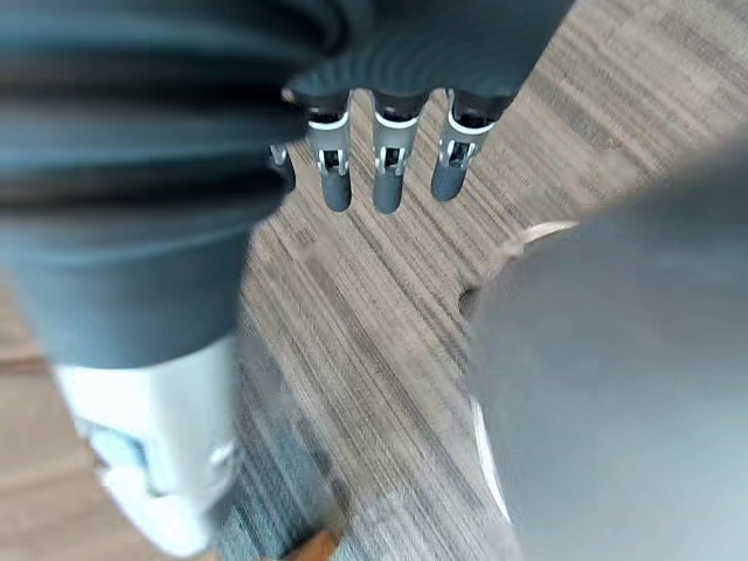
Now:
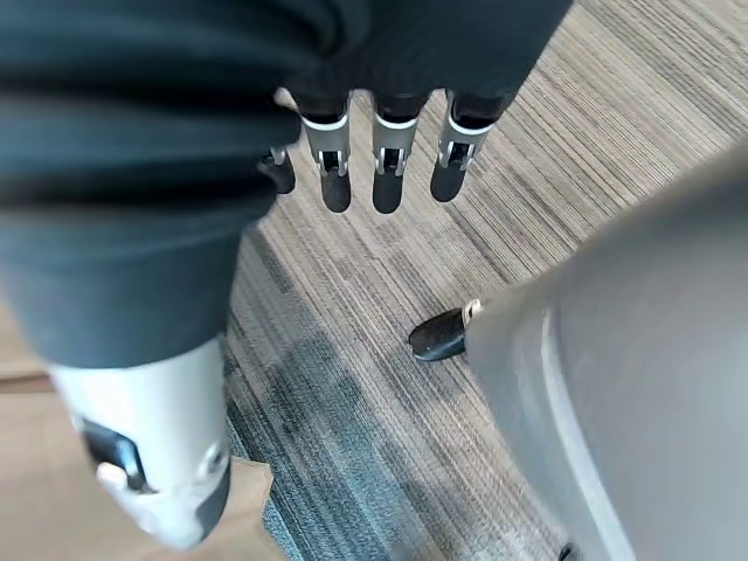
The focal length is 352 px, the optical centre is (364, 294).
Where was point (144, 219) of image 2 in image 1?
on the gripper
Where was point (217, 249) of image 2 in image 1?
on the gripper
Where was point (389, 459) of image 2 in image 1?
[300, 432]
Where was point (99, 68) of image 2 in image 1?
on the gripper
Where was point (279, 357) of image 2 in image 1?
hidden
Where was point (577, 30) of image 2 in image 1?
hidden
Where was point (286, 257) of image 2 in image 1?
hidden
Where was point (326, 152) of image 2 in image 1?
on the gripper
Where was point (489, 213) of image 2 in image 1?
[384, 225]
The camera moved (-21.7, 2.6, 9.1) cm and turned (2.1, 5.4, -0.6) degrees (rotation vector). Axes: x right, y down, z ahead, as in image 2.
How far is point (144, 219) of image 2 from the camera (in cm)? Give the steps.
Same point in image 1: it moves with the camera, so can't triangulate
Depth ≈ 5.1 cm
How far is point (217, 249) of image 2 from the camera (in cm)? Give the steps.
Same point in image 1: it moves with the camera, so can't triangulate
Depth ≈ 6.2 cm
